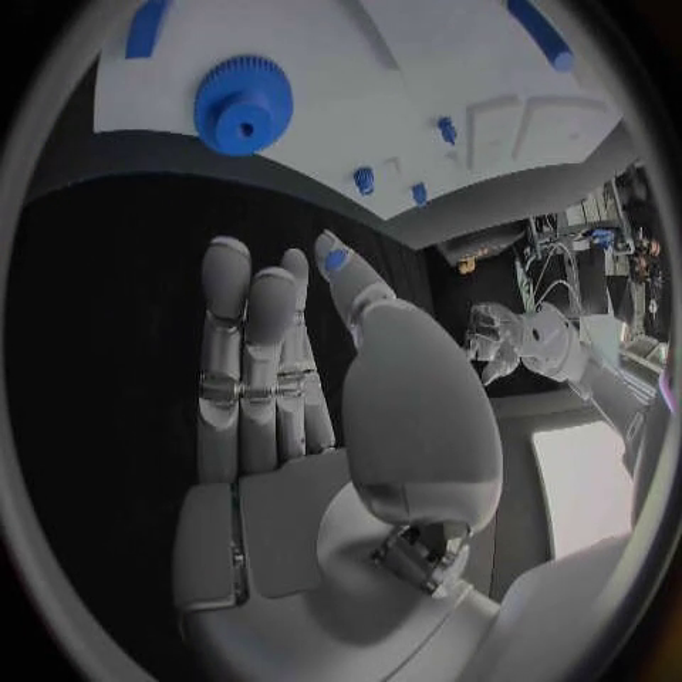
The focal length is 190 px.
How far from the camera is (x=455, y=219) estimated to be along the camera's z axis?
0.399 meters

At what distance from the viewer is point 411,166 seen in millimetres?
180

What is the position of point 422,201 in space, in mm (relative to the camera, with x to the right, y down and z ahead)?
(120, -154, 222)

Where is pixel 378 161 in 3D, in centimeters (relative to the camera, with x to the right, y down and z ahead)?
(4.6, -15.2, 16.6)

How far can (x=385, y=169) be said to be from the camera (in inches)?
7.19

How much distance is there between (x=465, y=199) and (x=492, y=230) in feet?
3.261

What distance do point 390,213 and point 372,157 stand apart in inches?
6.38

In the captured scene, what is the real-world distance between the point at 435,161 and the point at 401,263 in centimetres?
151.6

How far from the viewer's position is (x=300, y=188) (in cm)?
19.1

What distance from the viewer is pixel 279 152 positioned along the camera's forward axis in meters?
0.128

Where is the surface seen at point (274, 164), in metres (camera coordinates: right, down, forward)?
(-0.056, -0.130, 0.143)

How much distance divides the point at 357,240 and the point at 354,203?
2.749 ft

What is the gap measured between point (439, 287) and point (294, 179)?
2.907 m

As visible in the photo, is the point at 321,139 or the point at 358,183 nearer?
the point at 321,139

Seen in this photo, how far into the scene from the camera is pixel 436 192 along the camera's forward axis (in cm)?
24.4

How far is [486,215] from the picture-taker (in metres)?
0.378

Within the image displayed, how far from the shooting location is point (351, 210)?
277mm

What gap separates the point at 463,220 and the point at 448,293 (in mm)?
2485

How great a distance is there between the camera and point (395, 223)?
1.231ft
